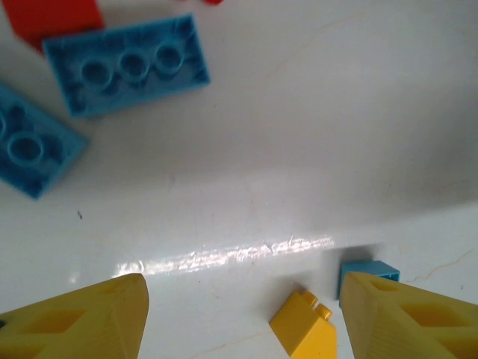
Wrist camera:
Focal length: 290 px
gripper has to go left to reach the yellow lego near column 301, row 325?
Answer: No
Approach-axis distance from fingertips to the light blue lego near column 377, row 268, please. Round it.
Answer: ~3 inches
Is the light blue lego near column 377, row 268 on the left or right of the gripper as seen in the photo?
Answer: Right
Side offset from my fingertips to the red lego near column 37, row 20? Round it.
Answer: 3 inches left
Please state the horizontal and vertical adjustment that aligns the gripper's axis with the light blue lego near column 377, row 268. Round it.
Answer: 4 inches right, 3 inches down
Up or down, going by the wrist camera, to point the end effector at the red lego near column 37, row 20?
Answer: Up
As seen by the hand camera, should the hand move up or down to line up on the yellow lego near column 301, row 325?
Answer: Down
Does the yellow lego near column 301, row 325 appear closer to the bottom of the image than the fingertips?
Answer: Yes
